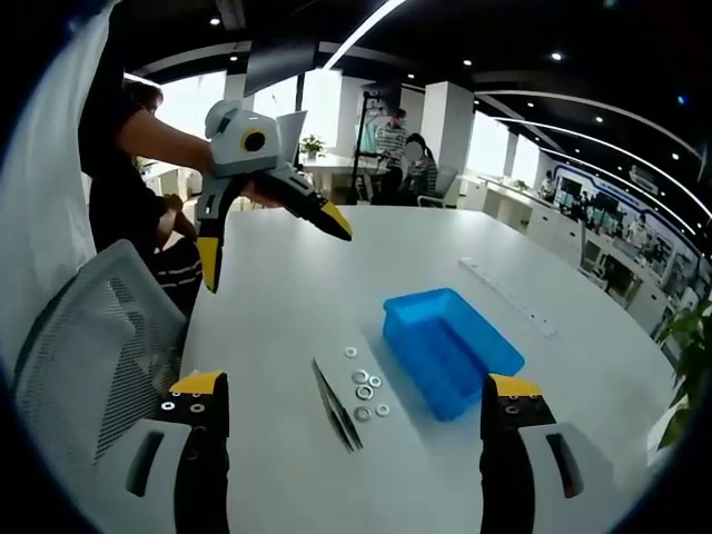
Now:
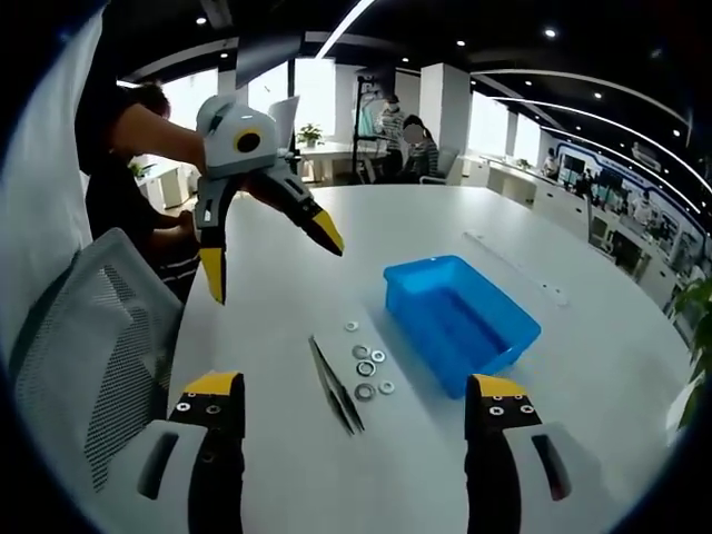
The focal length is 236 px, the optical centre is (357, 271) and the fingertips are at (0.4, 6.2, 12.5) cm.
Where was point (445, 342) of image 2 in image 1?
[438, 370]
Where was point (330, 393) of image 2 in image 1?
[332, 413]
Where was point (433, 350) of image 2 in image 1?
[426, 378]
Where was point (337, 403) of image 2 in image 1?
[338, 422]
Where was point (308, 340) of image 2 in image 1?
[311, 364]
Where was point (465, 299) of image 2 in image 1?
[457, 331]
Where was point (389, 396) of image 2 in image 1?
[385, 418]
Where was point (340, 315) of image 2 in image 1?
[340, 340]
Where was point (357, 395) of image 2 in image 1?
[356, 416]
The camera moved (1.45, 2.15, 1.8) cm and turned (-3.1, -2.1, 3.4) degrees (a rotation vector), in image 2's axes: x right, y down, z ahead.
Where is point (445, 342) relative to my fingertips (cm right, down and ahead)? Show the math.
In image 1: (438, 370)
Lens distortion: too large to triangulate
Depth by eye ≈ 19.1 cm
Right of the camera ≈ 7.8 cm
Down from the camera ≈ 6.2 cm
Offset = (right, down, depth) - fingertips = (7.8, 6.2, 19.1) - (0.4, 6.2, 12.5) = (7.4, 0.0, 6.6) cm
Would closing now pinch that exact spot? no
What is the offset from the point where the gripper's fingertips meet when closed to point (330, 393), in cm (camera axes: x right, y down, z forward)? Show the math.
In image 1: (332, 413)
Lens distortion: large, but it mostly cancels out here
Without the rotation = (332, 413) rotated by (3.1, 2.1, -3.4) degrees = (349, 397)
Parallax in x = 349 - 330 = 19 px
Pixels from centre = 349 - 357 = -8 px
Depth = (focal length * move right - pixels from centre * move ahead) / parallax = (236 * 1.45 - (-8) * 1.8) / 19 = (342.2 - (-14.4)) / 19 = 356.6 / 19 = 18.8 cm
Right of the camera ≈ -2.3 cm
Down from the camera ≈ 10.8 cm
Offset = (right, down, depth) - fingertips = (-2.3, 10.8, 18.8) - (0.4, 6.2, 12.5) = (-2.7, 4.6, 6.3) cm
Would closing now pinch that exact spot? no
